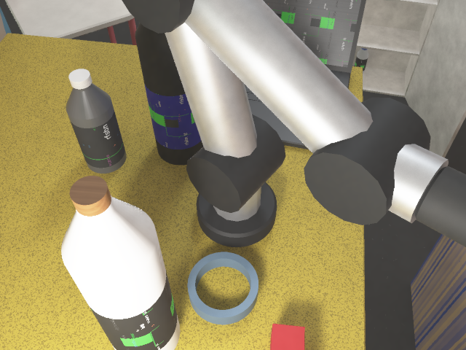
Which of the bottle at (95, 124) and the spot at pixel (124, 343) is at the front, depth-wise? the spot at pixel (124, 343)
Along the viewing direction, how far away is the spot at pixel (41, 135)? roughly 848 mm
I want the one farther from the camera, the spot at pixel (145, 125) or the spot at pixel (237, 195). the spot at pixel (145, 125)
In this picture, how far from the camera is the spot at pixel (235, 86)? roughly 538 mm
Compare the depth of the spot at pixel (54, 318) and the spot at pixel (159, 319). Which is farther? the spot at pixel (54, 318)
